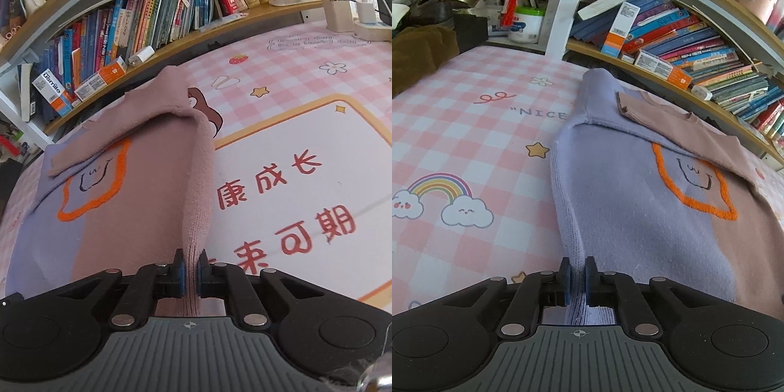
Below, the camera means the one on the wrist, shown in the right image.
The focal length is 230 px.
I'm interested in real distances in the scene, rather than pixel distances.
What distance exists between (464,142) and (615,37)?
41.3 cm

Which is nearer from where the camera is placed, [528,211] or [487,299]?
[487,299]

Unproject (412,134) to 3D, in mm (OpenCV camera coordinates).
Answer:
(-196, -72, 194)

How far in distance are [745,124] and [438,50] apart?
76.5 centimetres

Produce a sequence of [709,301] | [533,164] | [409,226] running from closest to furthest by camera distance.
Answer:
[709,301] → [409,226] → [533,164]

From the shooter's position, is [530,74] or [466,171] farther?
[530,74]

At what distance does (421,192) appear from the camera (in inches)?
6.31

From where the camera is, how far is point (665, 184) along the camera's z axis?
0.846 ft

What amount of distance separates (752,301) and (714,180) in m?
0.19

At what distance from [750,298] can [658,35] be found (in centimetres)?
56.8

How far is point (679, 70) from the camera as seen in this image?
458mm

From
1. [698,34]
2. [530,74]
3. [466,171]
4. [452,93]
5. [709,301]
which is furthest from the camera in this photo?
[698,34]

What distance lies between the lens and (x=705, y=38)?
1.366ft

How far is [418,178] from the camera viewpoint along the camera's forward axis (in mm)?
168

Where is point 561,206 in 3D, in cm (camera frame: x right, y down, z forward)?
(-1.9, 0.8, 16.5)

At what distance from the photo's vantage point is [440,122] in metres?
0.22

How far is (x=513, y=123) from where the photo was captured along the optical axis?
0.26m

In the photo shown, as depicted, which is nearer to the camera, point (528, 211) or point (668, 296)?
point (668, 296)

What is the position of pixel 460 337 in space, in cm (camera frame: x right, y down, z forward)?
(-3.6, 4.0, 4.8)

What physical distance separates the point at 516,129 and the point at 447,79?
0.19 metres

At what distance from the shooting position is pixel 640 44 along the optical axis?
0.47 m

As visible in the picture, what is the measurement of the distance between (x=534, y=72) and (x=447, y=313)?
410 mm

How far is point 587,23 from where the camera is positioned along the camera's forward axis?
443mm
